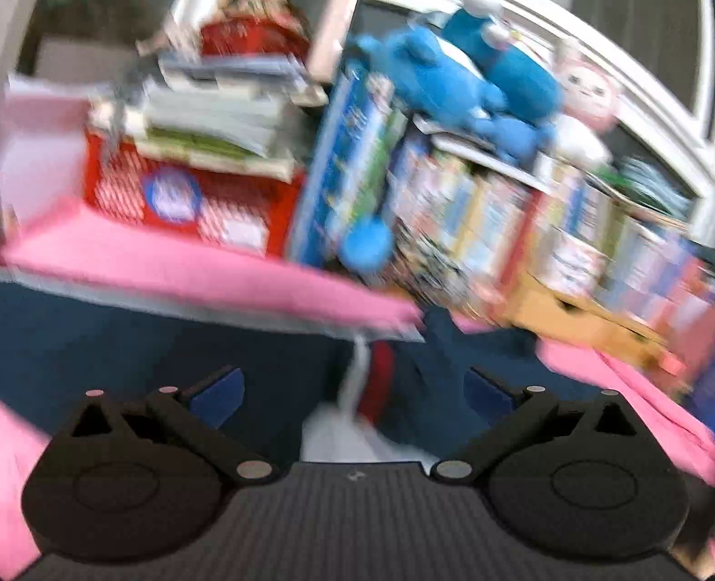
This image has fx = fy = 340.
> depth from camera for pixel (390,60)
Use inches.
about 15.2 in
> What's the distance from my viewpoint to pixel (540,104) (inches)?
about 15.8 in
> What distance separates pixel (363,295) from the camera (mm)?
about 449 mm
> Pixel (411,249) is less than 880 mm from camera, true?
yes
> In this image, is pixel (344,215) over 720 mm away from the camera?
no
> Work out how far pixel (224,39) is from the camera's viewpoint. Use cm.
about 36.0 cm
